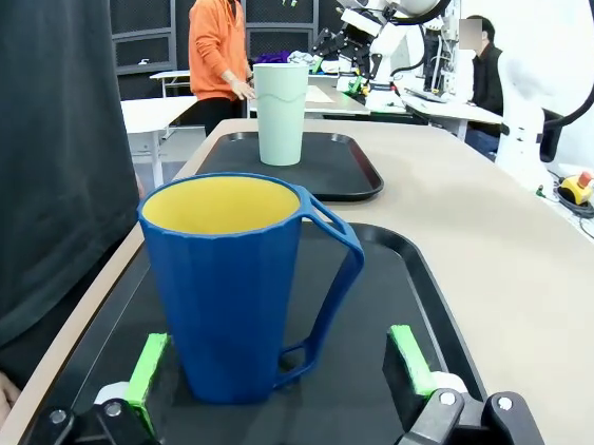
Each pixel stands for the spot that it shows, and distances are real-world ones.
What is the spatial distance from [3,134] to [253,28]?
14.121ft

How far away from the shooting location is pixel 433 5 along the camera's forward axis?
0.644m

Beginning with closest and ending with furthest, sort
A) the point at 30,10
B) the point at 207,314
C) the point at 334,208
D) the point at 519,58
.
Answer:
the point at 207,314 < the point at 30,10 < the point at 334,208 < the point at 519,58

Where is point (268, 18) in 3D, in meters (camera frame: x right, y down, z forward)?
(-0.305, -2.344, 3.953)

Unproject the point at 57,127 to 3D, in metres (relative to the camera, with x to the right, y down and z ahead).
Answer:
(-0.229, -0.094, 0.309)

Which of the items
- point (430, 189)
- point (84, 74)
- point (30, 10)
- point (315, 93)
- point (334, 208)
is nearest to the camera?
point (30, 10)

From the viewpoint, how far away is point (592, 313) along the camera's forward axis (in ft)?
0.926

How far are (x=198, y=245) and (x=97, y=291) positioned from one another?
20.4 centimetres

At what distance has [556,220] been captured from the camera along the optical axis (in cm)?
47.4

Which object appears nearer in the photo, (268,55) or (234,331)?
(234,331)

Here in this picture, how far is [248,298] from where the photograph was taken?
0.520ft

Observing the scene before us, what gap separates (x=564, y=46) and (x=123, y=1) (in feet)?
14.999

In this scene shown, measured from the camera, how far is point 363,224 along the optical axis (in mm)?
397

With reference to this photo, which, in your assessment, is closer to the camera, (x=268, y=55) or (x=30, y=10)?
(x=30, y=10)

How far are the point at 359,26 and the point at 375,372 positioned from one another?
0.656 meters

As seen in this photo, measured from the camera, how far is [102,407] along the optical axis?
3.47 inches

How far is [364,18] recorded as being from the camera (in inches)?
25.91

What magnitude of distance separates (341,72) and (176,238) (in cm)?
276.0

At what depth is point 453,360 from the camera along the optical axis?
23.2 centimetres

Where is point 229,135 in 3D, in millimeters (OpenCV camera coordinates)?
(-134, -174, 742)

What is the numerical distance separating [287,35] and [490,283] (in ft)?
14.221

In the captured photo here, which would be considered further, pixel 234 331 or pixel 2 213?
pixel 2 213

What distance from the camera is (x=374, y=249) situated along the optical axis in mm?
373
